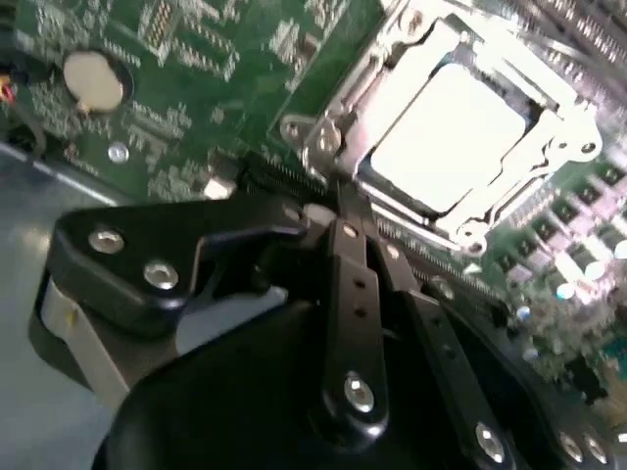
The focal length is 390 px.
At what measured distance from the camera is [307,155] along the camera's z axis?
14.4cm

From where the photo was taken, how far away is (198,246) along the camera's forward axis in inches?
3.32

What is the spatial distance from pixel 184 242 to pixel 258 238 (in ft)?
0.07

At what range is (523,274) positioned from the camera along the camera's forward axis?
0.17 metres

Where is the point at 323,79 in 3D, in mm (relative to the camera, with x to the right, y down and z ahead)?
(4, -53, 133)

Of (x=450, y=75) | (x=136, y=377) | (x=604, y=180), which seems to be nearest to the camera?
(x=136, y=377)

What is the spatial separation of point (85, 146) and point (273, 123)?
7.6cm

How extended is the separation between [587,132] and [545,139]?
1.7 cm

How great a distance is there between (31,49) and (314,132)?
10.1 centimetres

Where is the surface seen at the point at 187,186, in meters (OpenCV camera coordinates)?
(-0.051, -0.019, 0.159)

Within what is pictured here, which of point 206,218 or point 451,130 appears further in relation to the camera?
point 451,130

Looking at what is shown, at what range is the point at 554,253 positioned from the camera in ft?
0.54

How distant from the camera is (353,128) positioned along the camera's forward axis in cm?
13.5

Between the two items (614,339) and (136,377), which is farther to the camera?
(614,339)

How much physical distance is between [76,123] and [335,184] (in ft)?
0.33

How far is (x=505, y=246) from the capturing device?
16.9 centimetres

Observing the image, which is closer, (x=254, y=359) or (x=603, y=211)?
(x=254, y=359)

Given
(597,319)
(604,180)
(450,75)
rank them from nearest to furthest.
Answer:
(450,75) < (604,180) < (597,319)

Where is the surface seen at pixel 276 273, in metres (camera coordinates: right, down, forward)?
(-0.010, 0.011, 0.109)

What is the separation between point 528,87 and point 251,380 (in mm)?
126

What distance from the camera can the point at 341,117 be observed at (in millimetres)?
135

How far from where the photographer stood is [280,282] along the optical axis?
0.11 metres

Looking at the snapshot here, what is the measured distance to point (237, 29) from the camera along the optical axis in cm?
12.6
